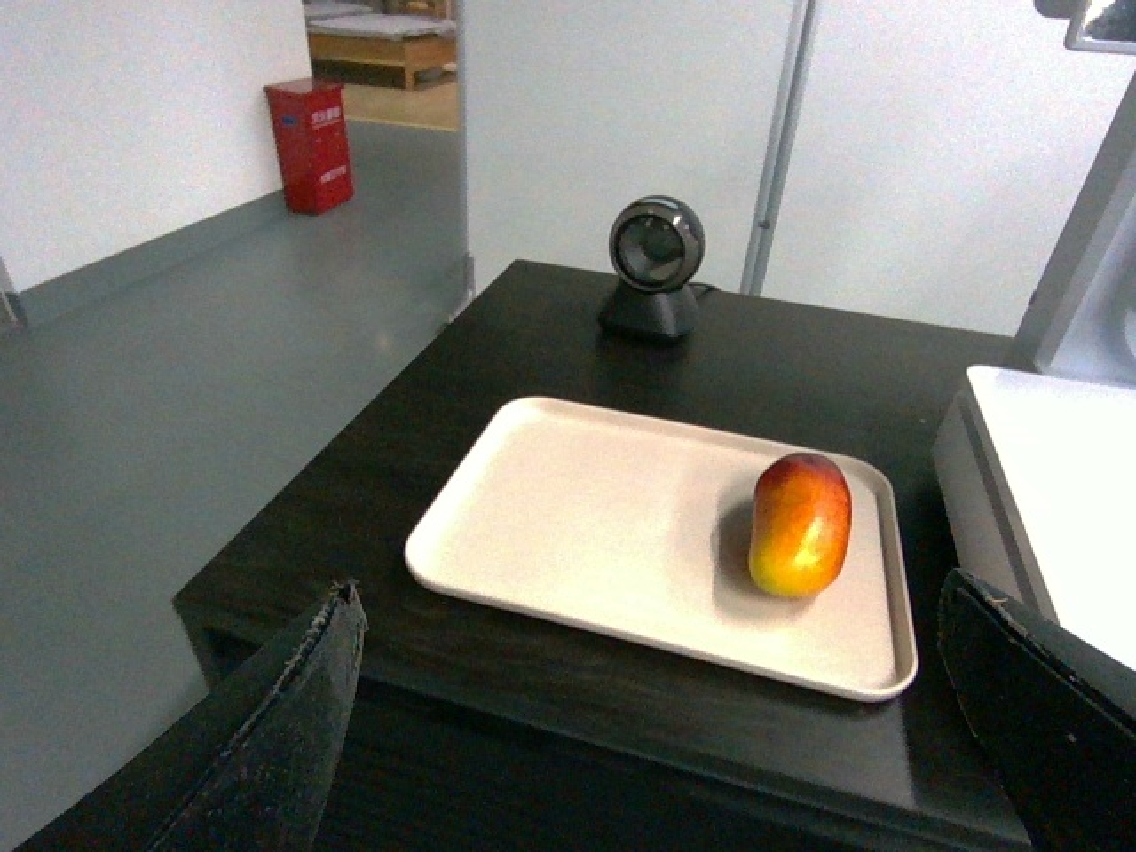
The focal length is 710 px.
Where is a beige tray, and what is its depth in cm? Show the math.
Position in the image: (586, 515)
Edge pixels: (452, 475), (908, 593)
Apparent span = √((908 − 452)² + (593 − 475)²) = 471 px
Actual span ≈ 30.5 cm
Distance = focal length × actual span ÷ apparent span = 710 × 30.5 ÷ 471 = 46.0 cm
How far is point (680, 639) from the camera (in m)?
0.399
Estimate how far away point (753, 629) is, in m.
0.412
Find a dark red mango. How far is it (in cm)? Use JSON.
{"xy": [799, 522], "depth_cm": 41.7}
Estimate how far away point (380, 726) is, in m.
0.409
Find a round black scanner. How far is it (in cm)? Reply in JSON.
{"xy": [652, 267], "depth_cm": 68.7}
